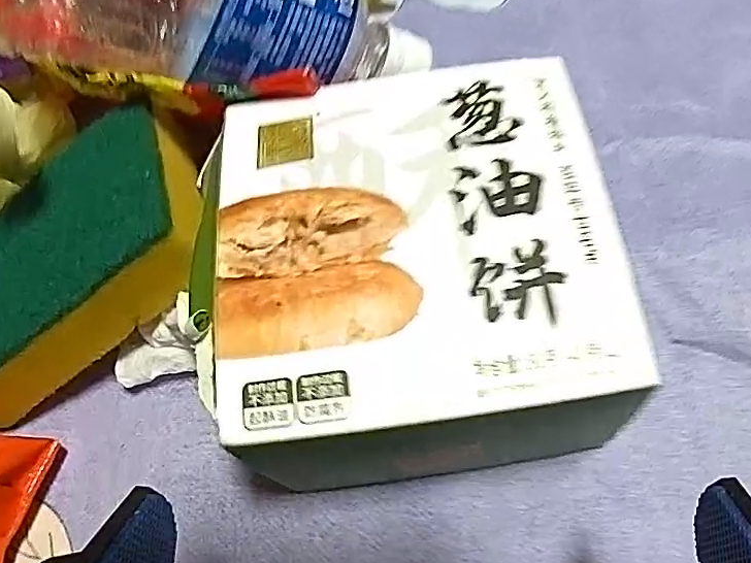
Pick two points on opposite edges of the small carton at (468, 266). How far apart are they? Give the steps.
Actual size ≈ 9.4 cm
Opposite edges: (214, 305), (622, 244)
Size in pixels = sqrt((622 - 214)^2 + (305 - 244)^2) = 413 px
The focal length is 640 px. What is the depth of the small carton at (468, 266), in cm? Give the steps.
Distance = focal length * actual size / size in pixels = 640 * 9.4 / 413 = 14.6 cm
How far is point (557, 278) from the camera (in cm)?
13.7
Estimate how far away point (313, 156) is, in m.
0.155
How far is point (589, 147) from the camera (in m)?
0.151
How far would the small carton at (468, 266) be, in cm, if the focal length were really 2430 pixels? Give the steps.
Distance = focal length * actual size / size in pixels = 2430 * 9.4 / 413 = 55.3 cm
